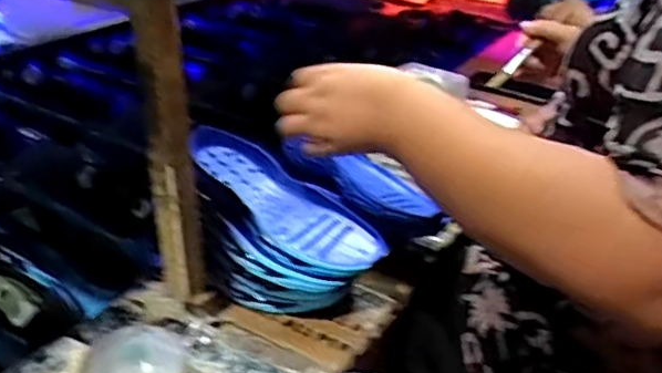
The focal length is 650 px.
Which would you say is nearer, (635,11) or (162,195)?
(635,11)

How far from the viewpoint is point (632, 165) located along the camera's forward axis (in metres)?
0.349

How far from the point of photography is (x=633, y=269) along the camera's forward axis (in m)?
0.346

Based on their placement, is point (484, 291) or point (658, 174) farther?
point (484, 291)

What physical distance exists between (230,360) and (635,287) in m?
0.331

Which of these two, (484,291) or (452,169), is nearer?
(452,169)

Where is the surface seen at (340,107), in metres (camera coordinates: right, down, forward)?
(0.007, -0.059, 0.482)

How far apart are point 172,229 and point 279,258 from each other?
3.98 inches

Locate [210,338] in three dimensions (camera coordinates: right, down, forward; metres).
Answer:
(-0.103, 0.130, 0.554)

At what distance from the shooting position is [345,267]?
566 mm

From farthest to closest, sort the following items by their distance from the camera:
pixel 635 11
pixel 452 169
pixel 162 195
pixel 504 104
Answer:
pixel 504 104 > pixel 162 195 > pixel 452 169 > pixel 635 11

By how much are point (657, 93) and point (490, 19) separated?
1.806ft

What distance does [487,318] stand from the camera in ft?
1.906

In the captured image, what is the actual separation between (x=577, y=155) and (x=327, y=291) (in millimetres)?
260

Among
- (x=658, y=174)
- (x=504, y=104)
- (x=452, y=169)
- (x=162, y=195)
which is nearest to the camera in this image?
(x=658, y=174)

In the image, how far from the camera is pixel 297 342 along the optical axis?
22.60 inches

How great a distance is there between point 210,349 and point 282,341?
64 mm

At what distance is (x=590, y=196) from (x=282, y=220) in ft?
0.979

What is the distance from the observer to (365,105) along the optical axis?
0.462 m

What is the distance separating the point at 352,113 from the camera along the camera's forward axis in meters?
0.474

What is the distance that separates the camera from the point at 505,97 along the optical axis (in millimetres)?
759

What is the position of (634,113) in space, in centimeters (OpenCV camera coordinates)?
(17.1, -4.1, 36.5)

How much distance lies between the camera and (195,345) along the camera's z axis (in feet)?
1.813
